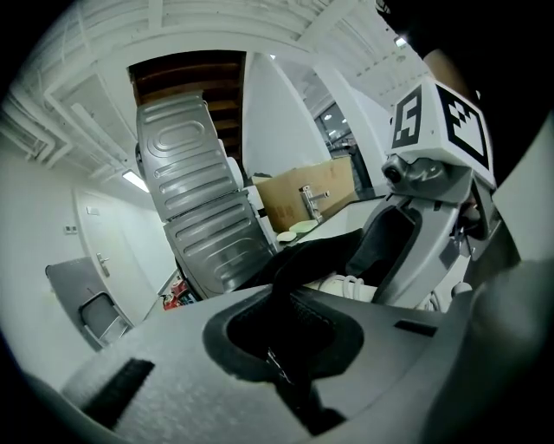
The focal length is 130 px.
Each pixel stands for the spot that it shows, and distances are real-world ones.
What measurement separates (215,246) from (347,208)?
76.6cm

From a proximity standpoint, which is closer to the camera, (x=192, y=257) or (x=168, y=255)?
(x=192, y=257)

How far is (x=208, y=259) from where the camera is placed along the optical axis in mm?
661

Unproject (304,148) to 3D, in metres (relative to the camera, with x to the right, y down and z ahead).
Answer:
(0.269, -0.735, 1.212)

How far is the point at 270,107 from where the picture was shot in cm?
126.1

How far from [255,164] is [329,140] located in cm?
343.8

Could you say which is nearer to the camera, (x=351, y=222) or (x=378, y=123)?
(x=351, y=222)

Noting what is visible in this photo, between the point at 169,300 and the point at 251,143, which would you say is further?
the point at 251,143

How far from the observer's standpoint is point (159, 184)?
1.792ft

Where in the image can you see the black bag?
(313, 253)

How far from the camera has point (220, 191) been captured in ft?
2.326

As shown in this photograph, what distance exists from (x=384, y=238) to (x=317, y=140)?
47.99 inches

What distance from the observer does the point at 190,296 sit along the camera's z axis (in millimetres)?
918

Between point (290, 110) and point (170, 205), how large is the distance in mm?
1360

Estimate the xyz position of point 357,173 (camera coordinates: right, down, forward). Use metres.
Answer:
(1.120, -0.669, 1.622)

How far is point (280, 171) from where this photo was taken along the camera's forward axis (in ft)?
5.555

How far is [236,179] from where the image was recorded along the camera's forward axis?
78.9 cm

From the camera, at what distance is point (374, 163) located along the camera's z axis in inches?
55.80
